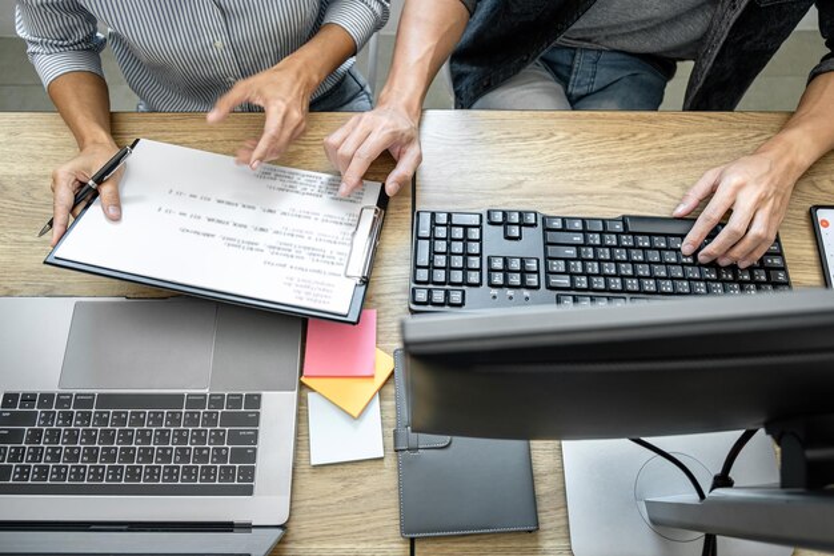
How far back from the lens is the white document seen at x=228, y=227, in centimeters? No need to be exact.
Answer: 100 centimeters
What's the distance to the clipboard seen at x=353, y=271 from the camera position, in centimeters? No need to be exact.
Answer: 98 centimeters
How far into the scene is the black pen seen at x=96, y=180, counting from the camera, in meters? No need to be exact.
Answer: 1.00 meters
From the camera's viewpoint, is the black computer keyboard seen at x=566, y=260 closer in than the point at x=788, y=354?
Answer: no
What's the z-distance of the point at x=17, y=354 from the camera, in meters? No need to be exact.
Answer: 0.98 meters
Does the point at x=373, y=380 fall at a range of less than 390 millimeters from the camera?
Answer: no
